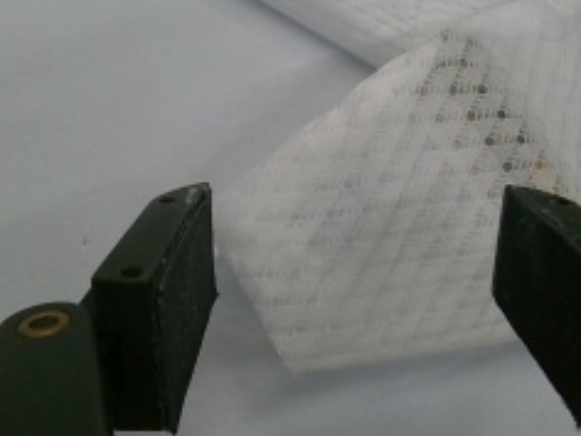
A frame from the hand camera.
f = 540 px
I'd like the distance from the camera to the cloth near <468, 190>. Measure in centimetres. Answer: About 15.0 centimetres.
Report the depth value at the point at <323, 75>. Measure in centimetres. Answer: About 17.6 centimetres.
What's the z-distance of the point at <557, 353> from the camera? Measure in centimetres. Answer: About 8.2 centimetres.
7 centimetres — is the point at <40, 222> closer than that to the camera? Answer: No.
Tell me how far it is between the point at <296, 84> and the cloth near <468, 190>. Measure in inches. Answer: About 2.5 inches.
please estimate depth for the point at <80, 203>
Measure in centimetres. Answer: About 14.0 centimetres.
